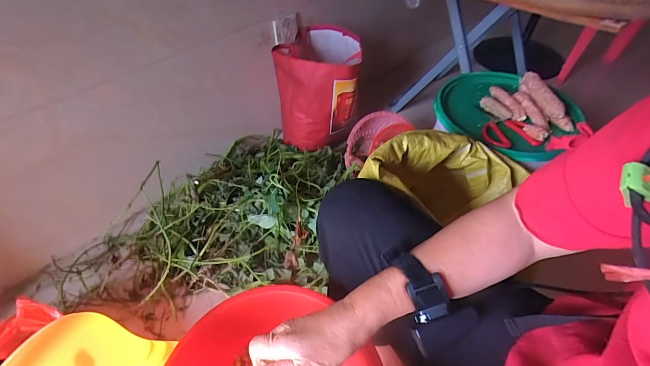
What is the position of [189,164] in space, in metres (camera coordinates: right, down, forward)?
(-0.452, -0.060, 1.087)

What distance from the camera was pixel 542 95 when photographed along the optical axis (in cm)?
70.7

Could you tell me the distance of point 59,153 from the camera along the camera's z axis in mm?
881

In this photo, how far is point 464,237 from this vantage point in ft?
1.126

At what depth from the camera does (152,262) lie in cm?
88.6

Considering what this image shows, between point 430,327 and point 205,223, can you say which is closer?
point 430,327

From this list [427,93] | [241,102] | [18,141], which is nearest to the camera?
[18,141]

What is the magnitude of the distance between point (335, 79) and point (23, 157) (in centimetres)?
85.7

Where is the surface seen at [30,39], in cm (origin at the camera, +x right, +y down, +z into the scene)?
(-66.4, -32.4, 73.4)

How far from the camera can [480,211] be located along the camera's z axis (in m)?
0.360

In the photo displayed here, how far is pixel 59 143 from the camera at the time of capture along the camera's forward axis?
2.852ft

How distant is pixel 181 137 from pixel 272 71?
35.7 cm

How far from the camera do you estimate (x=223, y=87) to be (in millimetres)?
1006

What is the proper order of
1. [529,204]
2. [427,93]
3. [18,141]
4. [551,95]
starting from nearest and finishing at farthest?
[529,204] → [551,95] → [18,141] → [427,93]

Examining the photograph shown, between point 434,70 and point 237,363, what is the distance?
43.58 inches

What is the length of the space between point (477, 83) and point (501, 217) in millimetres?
615

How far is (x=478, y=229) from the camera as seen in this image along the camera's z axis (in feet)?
1.123

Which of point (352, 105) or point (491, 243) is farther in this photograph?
point (352, 105)

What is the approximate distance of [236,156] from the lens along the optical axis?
3.675 ft

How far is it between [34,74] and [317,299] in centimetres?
84.8

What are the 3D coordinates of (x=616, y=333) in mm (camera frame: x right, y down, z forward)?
(247, 128, 276)

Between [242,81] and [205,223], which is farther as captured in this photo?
[242,81]

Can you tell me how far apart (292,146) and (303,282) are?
0.520 metres
